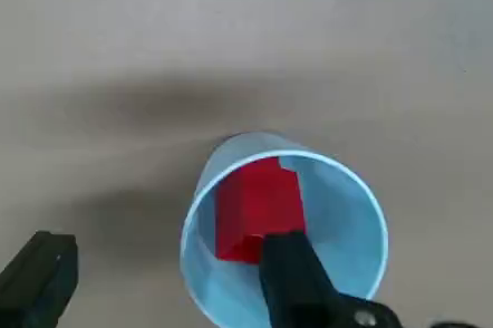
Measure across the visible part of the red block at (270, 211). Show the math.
True size ≈ 4.1 cm
Edges: (215, 211), (302, 211)
Apparent size = 302 - 215 = 87 px
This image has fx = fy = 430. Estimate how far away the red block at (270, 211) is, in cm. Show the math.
Depth = focal length × true size / apparent size = 430 × 4.1 / 87 = 20.3 cm
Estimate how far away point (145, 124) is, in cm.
23.4
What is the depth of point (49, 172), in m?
0.237
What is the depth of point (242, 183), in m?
0.196
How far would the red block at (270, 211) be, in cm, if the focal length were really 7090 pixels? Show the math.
Depth = focal length × true size / apparent size = 7090 × 4.1 / 87 = 334.1 cm
